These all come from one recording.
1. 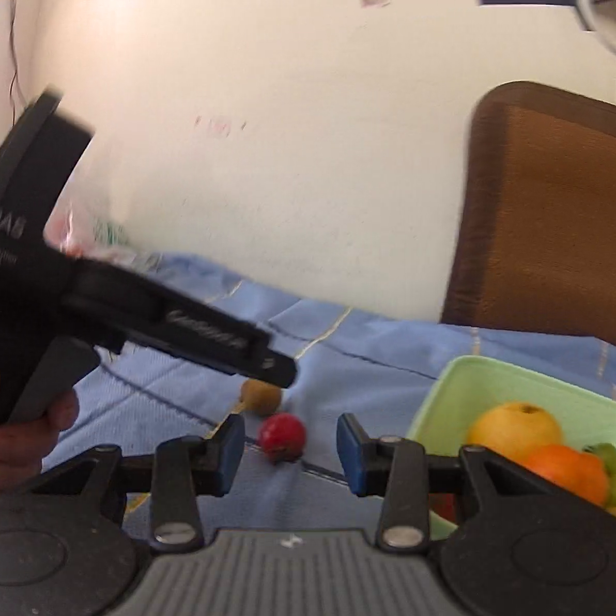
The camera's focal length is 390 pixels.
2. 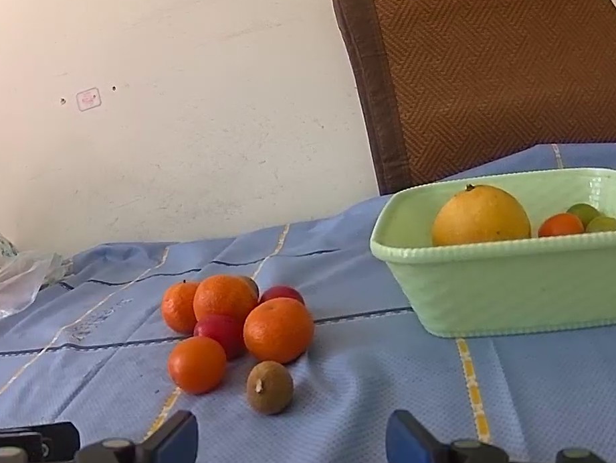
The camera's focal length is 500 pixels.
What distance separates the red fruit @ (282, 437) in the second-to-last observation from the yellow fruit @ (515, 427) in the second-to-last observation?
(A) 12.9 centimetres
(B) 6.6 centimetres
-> A
